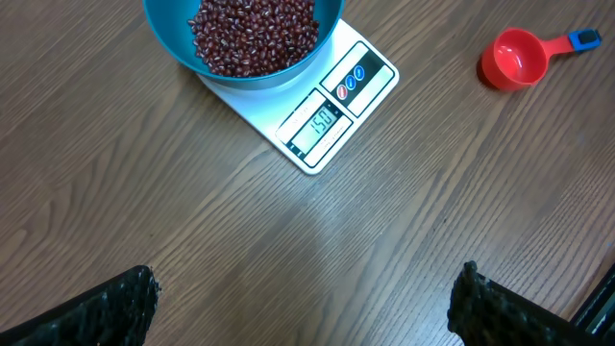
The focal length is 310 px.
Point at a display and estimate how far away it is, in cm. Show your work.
Pixel: (319, 124)
Endpoints: (297, 148), (330, 111)
Span in pixels = sqrt((330 - 297)**2 + (148 - 111)**2) = 50 px
Physical span ~ 5.2 cm
Distance = focal length * physical span / span in pixels = 310 * 5.2 / 50 = 32.2 cm
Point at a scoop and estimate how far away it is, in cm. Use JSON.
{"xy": [517, 54], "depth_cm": 35.1}
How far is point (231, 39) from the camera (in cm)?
29.9
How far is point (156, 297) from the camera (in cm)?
9.8
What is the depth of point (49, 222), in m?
0.328
